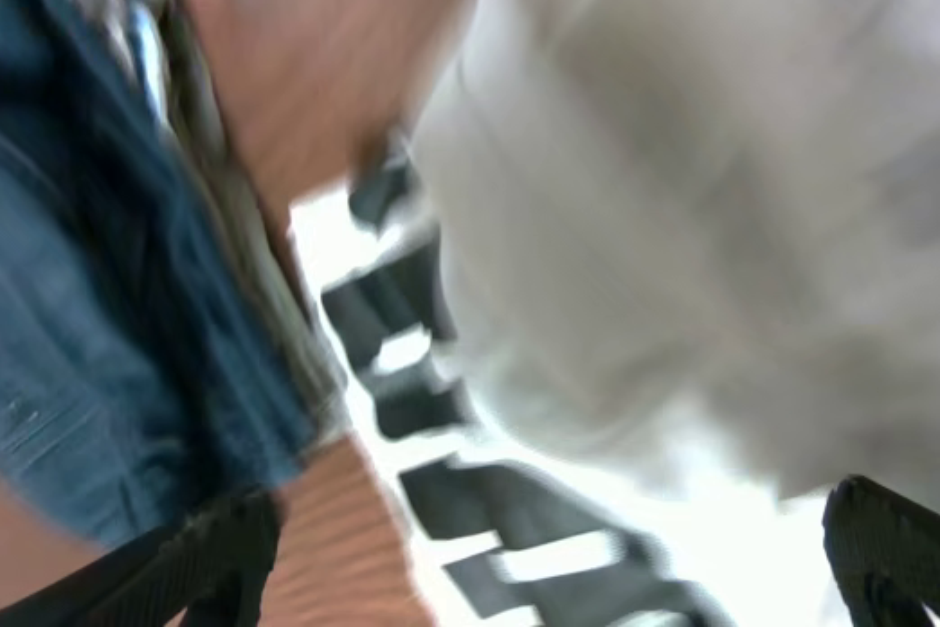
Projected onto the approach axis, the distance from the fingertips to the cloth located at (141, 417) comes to 10.3 cm.
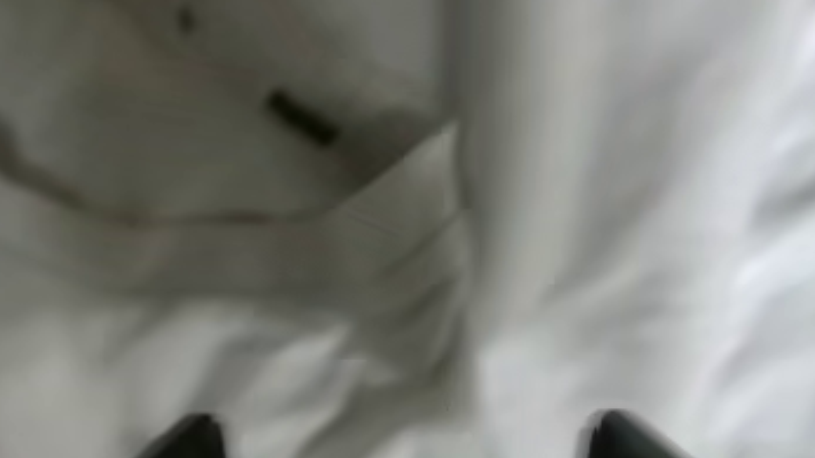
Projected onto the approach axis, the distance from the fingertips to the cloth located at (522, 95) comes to 6.5 cm.
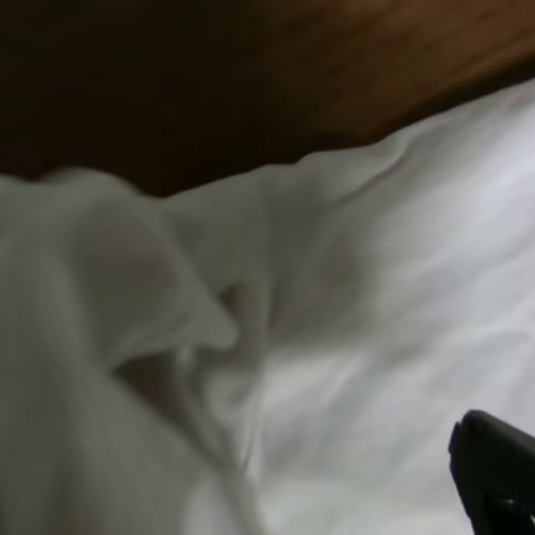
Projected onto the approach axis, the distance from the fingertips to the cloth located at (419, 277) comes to 4.0 cm.
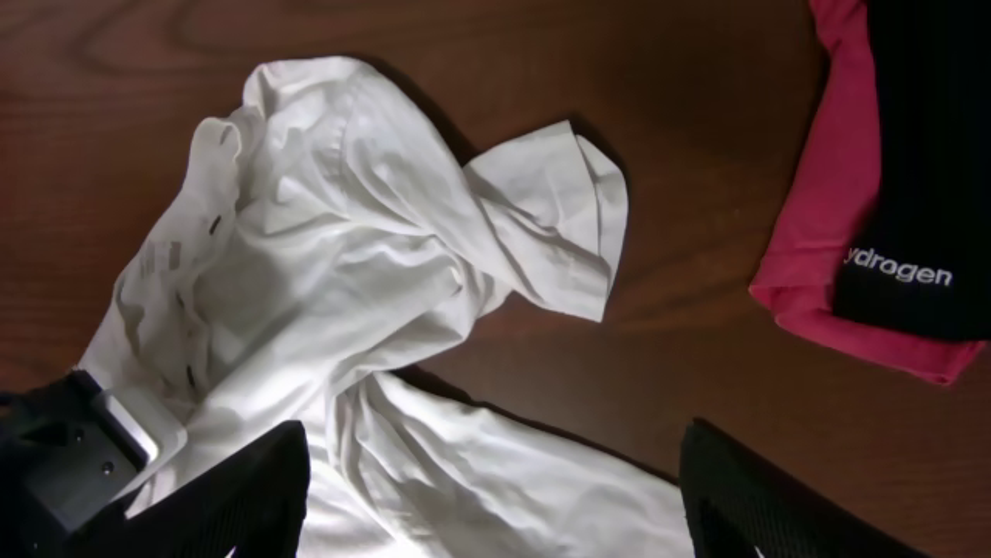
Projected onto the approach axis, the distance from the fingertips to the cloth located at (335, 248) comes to 23.3 cm.
